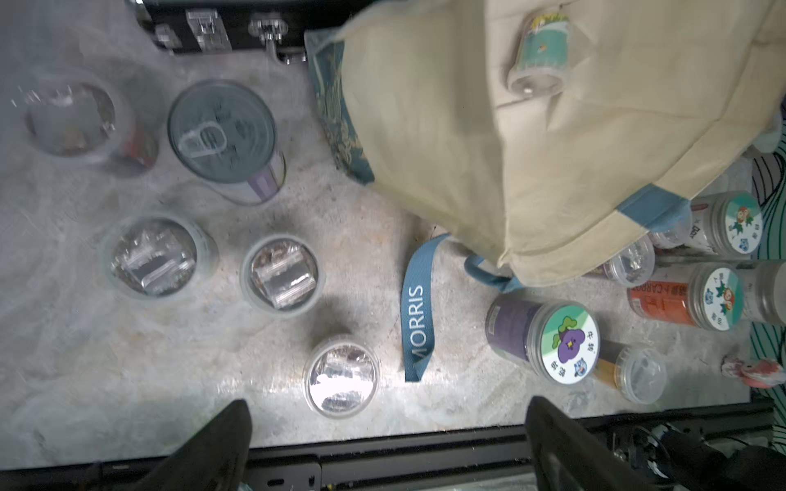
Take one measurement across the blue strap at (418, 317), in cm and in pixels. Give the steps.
Actual size ≈ 15.0 cm
Edge pixels: (409, 381), (429, 240)
Size in the image = √((429 − 409)² + (381 − 240)²) = 142 px
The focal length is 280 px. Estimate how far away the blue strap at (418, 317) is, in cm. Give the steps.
Distance from the camera = focal length × actual size ÷ size in the image = 280 × 15.0 ÷ 142 = 29.6 cm
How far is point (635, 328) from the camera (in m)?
0.42
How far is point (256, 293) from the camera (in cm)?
22.6
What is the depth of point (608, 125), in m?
0.31
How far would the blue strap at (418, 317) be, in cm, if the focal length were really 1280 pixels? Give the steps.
Distance from the camera = focal length × actual size ÷ size in the image = 1280 × 15.0 ÷ 142 = 135.2 cm
